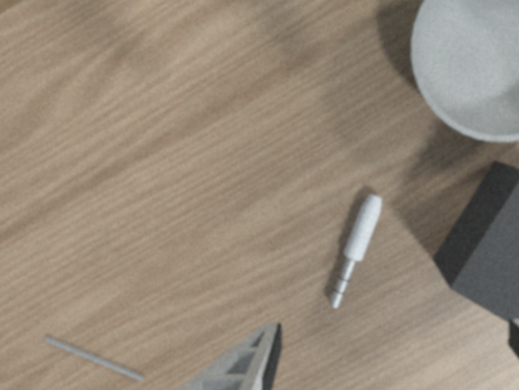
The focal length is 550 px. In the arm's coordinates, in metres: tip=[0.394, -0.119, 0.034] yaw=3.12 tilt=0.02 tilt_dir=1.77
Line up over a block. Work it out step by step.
Block: pixel (509, 241)
Where the gripper would land: (370, 237)
Error right in the image ≈ 0.062 m
Error up in the image ≈ 0.007 m
Image right, in the arm's axes = (cos(yaw), sin(yaw)) = (cos(3.12), sin(3.12)) = (-1.000, 0.022)
Image up, in the arm's axes = (-sin(yaw), cos(yaw)) = (-0.022, -1.000)
Move = error right × image right + error up × image up = 0.062 × (-1.000, 0.022) + 0.007 × (-0.022, -1.000) = (-0.062, -0.006) m
Target = tip + move = (0.394, -0.119) + (-0.062, -0.006) = (0.332, -0.125) m
Distance to move = √((-0.062)² + (-0.006)²) = 0.062 m
Lined up before the move (within 0.02 m)? 0.062 ≥ 0.02, so no
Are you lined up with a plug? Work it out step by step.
Plug: pixel (356, 245)
Where the gripper would land: (370, 237)
Error right in the image ≈ -0.008 m
Error up in the image ≈ -0.004 m
Image right, in the arm's axes = (cos(yaw), sin(yaw)) = (cos(3.12), sin(3.12)) = (-1.000, 0.022)
Image up, in the arm's axes = (-sin(yaw), cos(yaw)) = (-0.022, -1.000)
Move = error right × image right + error up × image up = -0.008 × (-1.000, 0.022) + (-0.004) × (-0.022, -1.000) = (0.008, 0.004) m
Target = tip + move = (0.394, -0.119) + (0.008, 0.004) = (0.402, -0.115) m
Distance to move = √(0.008² + 0.004²) = 0.009 m
Lined up (within 0.02 m)? 0.009 < 0.02, so yes
